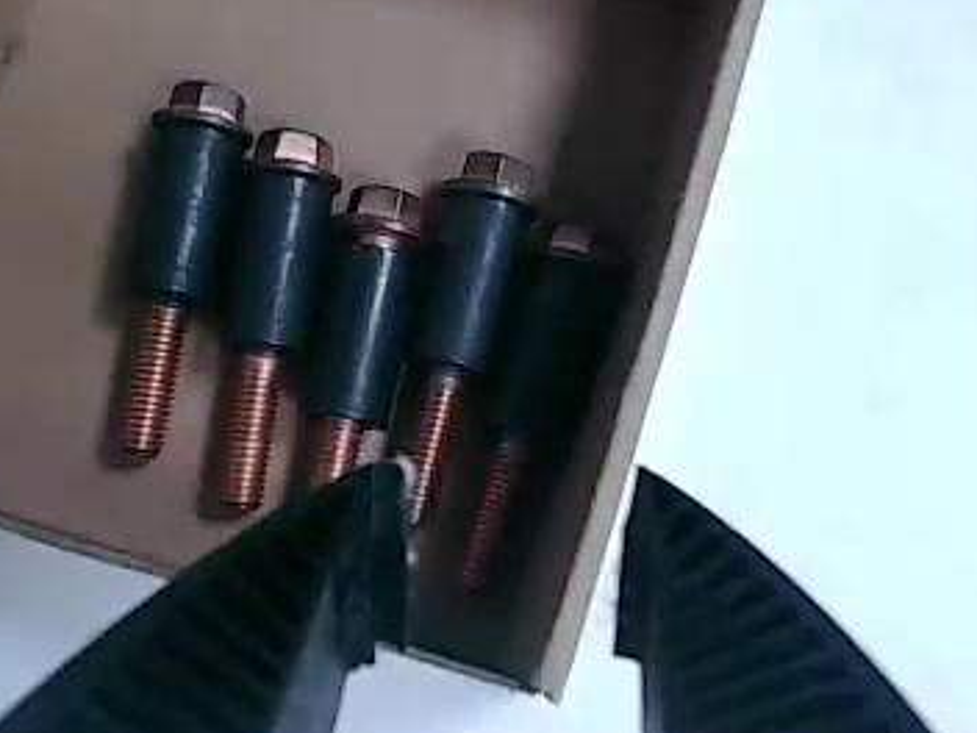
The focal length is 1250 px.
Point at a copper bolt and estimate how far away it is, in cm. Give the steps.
Pixel: (159, 337)
Edges: (133, 459), (164, 304)
Size in the image = √((164 − 133)² + (459 − 304)²) = 158 px
Physical size ≈ 3.1 cm
Distance from the camera = focal length × physical size ÷ size in the image = 1250 × 3.1 ÷ 158 = 24.5 cm
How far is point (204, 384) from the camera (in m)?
0.25
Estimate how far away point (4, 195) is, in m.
0.26
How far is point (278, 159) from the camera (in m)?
0.24
